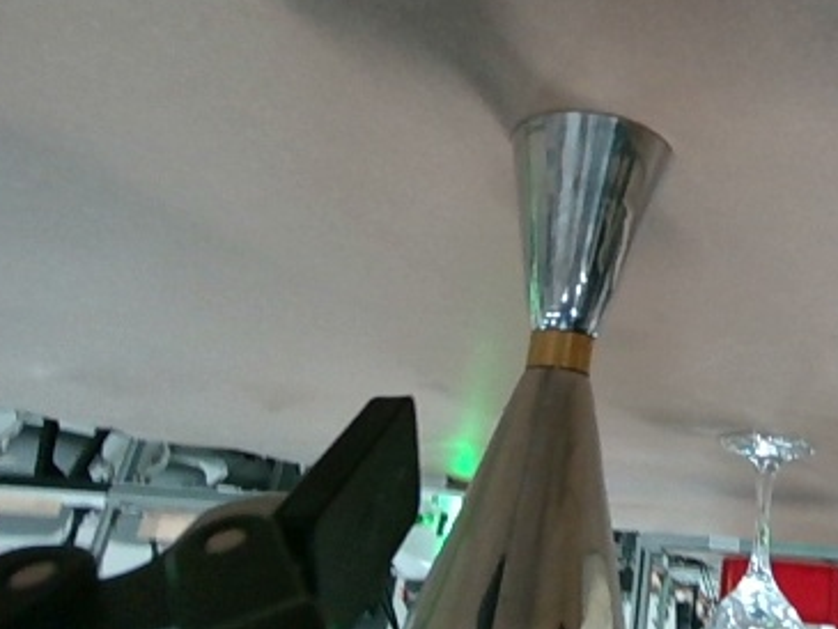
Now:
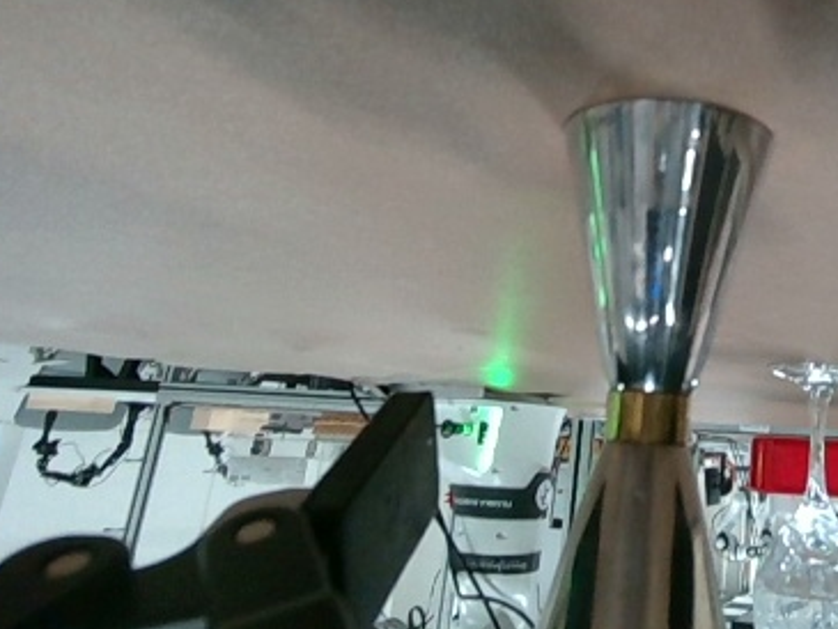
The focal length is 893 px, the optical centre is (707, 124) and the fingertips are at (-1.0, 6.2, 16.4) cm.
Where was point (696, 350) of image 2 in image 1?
[601, 301]
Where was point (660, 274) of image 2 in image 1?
[578, 236]
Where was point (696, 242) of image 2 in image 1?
[607, 219]
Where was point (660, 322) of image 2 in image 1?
[575, 272]
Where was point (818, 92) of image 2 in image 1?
[717, 104]
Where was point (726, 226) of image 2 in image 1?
[629, 214]
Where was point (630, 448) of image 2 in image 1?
[542, 378]
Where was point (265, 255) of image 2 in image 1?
[254, 280]
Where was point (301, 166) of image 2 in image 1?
[299, 175]
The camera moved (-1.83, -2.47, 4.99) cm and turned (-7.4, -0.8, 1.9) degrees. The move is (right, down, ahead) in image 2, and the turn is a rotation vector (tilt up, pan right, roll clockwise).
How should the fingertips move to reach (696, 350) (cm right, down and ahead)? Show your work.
Same point in image 1: (601, 301)
Lens distortion: small
With the camera's turn undone = (601, 301) rotated by (7.4, 0.8, -1.9) degrees = (619, 186)
Shift in y = 186 - 350 = -164 px
Pixels from centre = 186 - 124 = 62 px
Depth = (focal length · move down - pixels from centre · move ahead) / shift = (893 · (-2.47) - 62 · 4.99) / (-164) = (-2205.71 - 309.38) / (-164) = -2515.09 / (-164) = 15.3 cm
Right of the camera = (x - centre x) · depth / focal length = (696 - 707) · 15.3 / 893 = -0.2 cm
Down from the camera = (y - centre y) · depth / focal length = (350 - 124) · 15.3 / 893 = 3.9 cm
From the fingertips = (right, down, depth) - fingertips = (-0.2, 3.9, 15.3) - (-1.0, 6.2, 16.4) = (0.8, -2.3, -1.1) cm
Between the fingers? no
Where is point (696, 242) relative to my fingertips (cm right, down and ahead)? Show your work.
Same point in image 1: (607, 219)
Lens distortion: small
With the camera's turn undone = (607, 219) rotated by (7.4, 0.8, -1.9) degrees = (621, 106)
Shift in y = 106 - 242 = -136 px
Pixels from centre = 106 - 124 = -18 px
Depth = (focal length · move down - pixels from centre · move ahead) / shift = (893 · (-2.47) - (-18) · 4.99) / (-136) = (-2205.71 - (-89.82)) / (-136) = -2115.89 / (-136) = 15.6 cm
Right of the camera = (x - centre x) · depth / focal length = (696 - 707) · 15.6 / 893 = -0.2 cm
Down from the camera = (y - centre y) · depth / focal length = (242 - 124) · 15.6 / 893 = 2.1 cm
From the fingertips = (right, down, depth) - fingertips = (-0.2, 2.1, 15.6) - (-1.0, 6.2, 16.4) = (0.8, -4.1, -0.8) cm
Between the fingers? no
